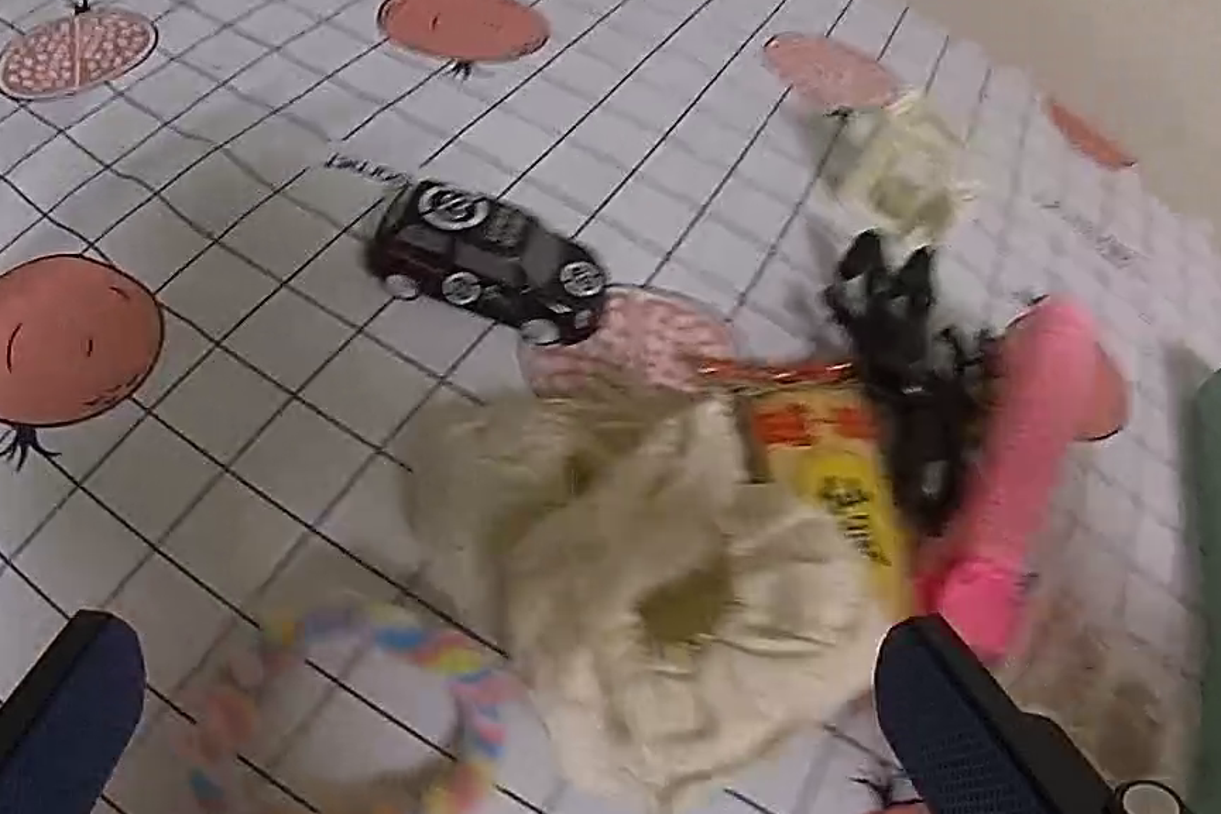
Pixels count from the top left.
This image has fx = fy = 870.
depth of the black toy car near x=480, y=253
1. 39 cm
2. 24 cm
2
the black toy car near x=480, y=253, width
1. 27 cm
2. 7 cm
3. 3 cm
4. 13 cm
3
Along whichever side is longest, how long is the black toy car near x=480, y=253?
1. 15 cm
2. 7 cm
2
